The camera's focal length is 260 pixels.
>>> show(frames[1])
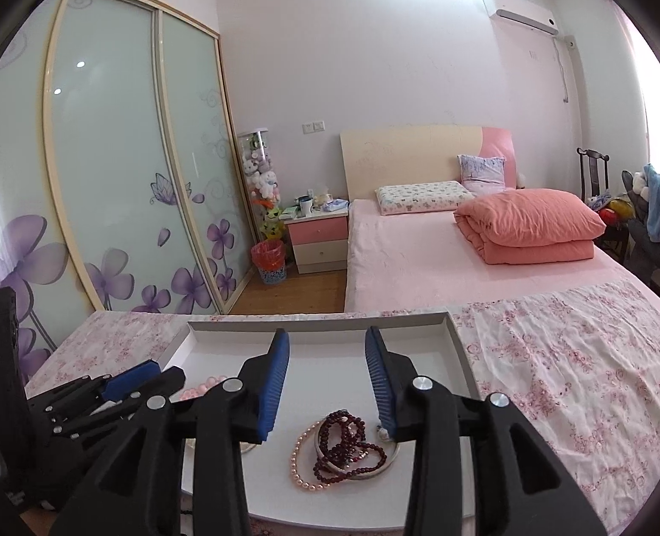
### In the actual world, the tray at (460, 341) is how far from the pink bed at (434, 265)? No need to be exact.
approximately 0.9 meters

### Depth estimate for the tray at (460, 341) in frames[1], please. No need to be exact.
approximately 0.2 meters

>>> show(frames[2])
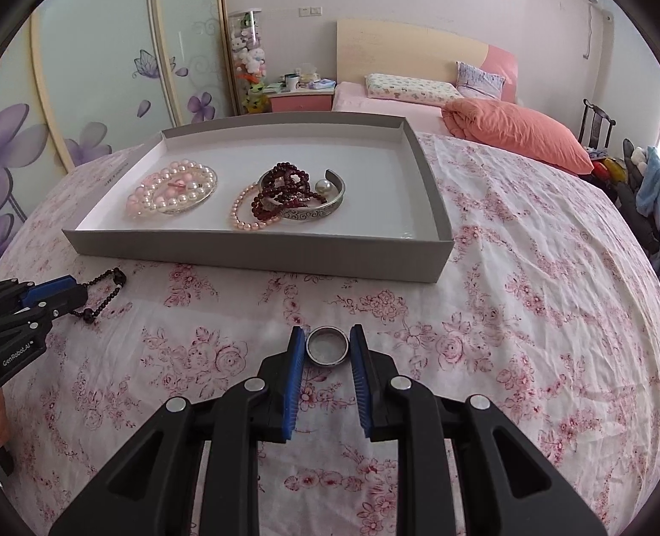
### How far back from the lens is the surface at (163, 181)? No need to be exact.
approximately 0.2 meters

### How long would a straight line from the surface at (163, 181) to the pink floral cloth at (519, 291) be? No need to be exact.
approximately 0.3 meters

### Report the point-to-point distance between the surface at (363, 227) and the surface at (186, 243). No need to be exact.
approximately 0.1 meters

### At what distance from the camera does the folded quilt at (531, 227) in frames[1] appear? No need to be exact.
approximately 0.8 meters

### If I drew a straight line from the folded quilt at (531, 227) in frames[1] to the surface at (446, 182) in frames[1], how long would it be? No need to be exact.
approximately 1.1 meters

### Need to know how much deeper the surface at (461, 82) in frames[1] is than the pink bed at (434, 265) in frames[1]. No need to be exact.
approximately 0.5 meters

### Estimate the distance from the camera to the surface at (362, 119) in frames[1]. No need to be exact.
approximately 1.8 meters

